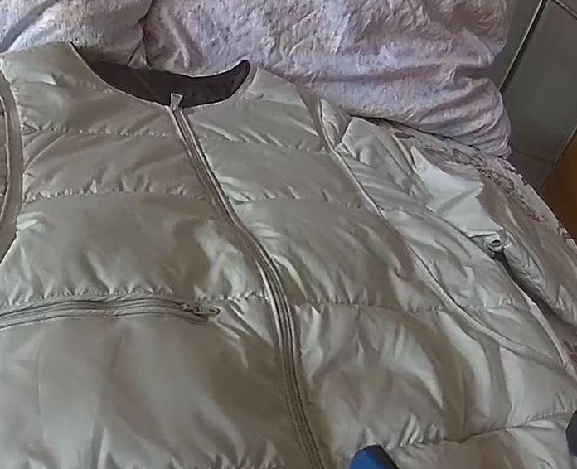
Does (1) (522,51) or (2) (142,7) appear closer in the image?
(2) (142,7)

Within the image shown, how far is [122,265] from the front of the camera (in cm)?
25.4

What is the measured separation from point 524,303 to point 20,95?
461 mm

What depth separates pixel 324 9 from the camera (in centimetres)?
58.1

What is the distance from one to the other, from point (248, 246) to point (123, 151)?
0.130m

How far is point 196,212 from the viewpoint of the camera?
0.325 metres

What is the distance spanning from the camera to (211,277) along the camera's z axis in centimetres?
28.3

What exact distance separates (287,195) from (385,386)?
0.170 m

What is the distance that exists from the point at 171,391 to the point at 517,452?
0.242 meters

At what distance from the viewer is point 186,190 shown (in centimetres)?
35.3

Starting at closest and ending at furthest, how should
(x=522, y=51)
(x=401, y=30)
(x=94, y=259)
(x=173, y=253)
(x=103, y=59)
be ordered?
(x=94, y=259) → (x=173, y=253) → (x=103, y=59) → (x=401, y=30) → (x=522, y=51)

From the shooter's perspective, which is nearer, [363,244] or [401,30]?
[363,244]

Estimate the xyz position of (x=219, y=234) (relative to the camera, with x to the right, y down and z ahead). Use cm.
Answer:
(-4.2, 0.0, 30.7)

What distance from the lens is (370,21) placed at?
600 mm

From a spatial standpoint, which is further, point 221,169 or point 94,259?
point 221,169

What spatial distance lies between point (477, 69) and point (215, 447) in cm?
69.8

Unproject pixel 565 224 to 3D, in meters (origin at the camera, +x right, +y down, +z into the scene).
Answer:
(1.022, -0.073, 1.656)

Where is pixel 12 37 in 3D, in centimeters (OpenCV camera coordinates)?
(-27.2, -22.1, 45.2)

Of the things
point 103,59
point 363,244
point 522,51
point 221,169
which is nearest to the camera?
point 363,244

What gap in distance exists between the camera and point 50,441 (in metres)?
0.168

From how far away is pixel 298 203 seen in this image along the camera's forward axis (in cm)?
37.7

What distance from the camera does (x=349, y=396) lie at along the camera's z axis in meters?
0.264

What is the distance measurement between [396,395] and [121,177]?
0.742ft
